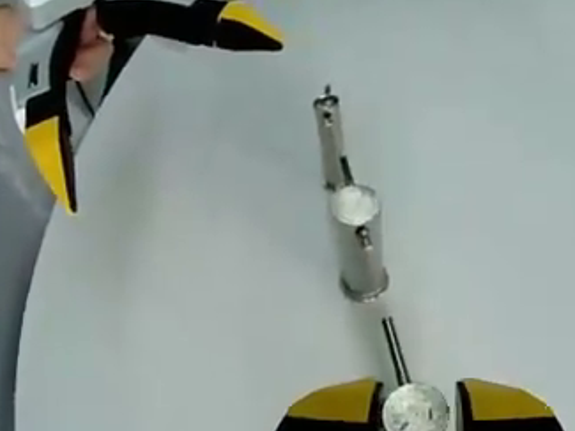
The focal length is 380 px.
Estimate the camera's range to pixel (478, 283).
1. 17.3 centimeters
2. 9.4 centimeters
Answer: 1
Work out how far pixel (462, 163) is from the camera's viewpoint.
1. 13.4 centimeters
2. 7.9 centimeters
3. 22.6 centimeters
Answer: 3
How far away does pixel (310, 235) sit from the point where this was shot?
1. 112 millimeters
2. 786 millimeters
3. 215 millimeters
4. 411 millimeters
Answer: 3
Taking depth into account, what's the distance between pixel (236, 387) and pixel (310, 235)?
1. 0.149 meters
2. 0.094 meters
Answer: 2
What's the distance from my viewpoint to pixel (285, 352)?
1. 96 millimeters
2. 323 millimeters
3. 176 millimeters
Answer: 3
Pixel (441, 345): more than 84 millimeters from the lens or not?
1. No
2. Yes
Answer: 2
